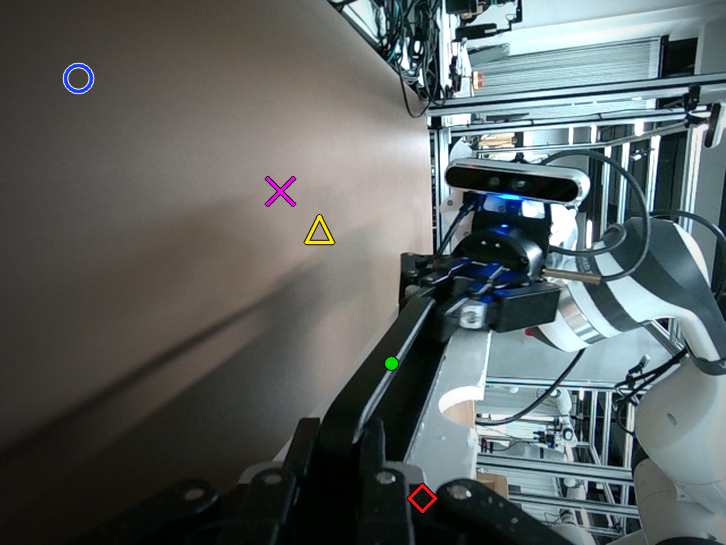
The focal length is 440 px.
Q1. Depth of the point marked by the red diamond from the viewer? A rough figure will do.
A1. Approx. 116 mm

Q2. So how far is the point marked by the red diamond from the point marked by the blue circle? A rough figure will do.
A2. Approx. 242 mm

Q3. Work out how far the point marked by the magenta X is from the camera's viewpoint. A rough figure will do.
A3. Approx. 419 mm

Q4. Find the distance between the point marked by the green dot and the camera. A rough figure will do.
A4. Approx. 181 mm

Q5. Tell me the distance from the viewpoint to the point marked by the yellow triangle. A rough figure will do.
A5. Approx. 515 mm

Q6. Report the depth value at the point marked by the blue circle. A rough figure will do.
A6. Approx. 214 mm

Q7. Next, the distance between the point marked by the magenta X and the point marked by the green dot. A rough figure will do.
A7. Approx. 281 mm

